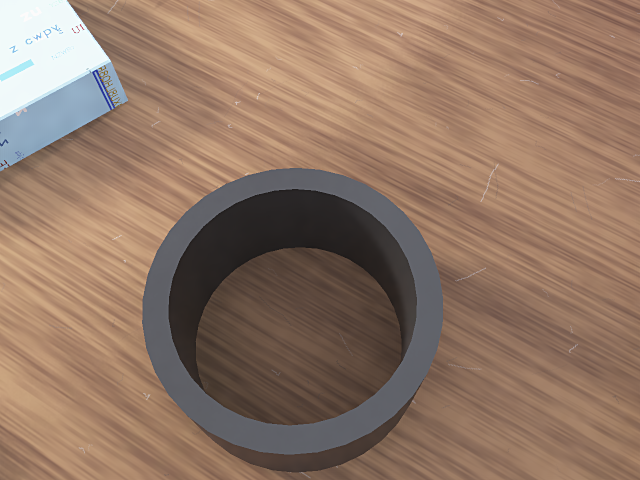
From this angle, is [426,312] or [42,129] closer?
[426,312]

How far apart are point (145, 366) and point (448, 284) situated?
0.383 feet

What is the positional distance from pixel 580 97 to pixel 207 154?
0.529 ft

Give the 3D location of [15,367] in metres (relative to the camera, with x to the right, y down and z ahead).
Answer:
(-0.111, 0.047, 0.255)

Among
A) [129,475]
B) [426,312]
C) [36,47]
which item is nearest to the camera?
[426,312]

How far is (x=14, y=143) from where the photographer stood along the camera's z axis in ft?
0.92

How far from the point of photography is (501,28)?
1.037 feet

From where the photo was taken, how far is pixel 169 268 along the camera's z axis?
21.8 cm

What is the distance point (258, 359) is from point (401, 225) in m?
0.07

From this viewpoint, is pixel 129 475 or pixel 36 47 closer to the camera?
pixel 129 475

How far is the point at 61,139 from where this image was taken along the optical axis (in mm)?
294

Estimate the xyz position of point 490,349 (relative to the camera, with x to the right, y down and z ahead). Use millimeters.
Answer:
(62, 40, 256)

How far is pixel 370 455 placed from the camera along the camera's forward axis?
241 millimetres

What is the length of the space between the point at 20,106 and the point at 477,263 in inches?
7.31

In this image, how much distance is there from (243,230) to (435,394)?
90 millimetres

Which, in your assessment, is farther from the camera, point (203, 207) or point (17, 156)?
point (17, 156)

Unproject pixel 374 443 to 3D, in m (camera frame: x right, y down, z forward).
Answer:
(0.018, 0.068, 0.234)

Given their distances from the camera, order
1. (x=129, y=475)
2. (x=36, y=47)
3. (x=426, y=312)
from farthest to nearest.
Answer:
(x=36, y=47) → (x=129, y=475) → (x=426, y=312)

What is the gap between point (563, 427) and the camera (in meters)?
0.24

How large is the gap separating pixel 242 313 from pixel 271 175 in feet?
0.20

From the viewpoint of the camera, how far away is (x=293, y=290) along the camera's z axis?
26.6 cm

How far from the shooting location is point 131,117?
0.979 ft

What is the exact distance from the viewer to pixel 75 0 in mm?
325
